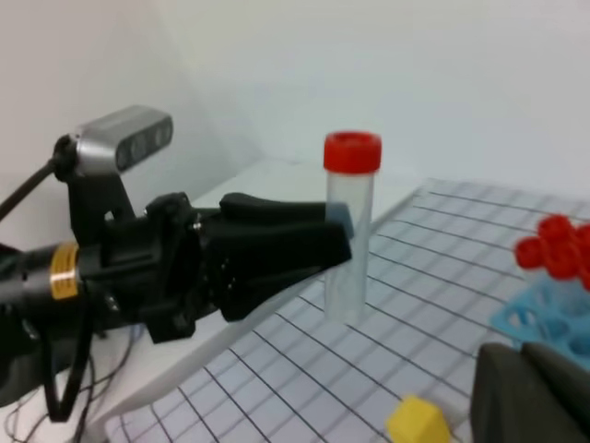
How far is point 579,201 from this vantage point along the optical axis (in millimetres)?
718

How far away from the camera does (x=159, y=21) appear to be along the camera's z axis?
5.120ft

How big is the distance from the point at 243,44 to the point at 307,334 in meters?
0.788

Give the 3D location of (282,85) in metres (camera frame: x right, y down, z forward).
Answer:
(-0.006, -0.331, 1.220)

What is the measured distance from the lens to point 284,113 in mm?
1287

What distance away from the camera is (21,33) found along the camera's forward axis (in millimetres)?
1381

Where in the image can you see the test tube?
(349, 231)

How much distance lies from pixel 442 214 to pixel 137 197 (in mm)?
1044

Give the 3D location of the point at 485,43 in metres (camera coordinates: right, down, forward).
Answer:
(0.254, -0.247, 0.719)

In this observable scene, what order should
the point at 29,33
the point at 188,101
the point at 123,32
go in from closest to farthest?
the point at 29,33 < the point at 123,32 < the point at 188,101

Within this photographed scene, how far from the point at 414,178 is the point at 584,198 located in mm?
334

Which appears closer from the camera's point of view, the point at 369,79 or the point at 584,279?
the point at 584,279

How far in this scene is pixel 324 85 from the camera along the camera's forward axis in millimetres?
1087

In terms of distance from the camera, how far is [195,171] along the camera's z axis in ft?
5.682

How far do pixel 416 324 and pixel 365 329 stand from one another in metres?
0.062

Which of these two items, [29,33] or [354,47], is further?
[29,33]

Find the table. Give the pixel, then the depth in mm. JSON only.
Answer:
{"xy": [442, 305], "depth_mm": 666}

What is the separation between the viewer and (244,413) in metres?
0.626

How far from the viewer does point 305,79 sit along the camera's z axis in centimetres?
113.1
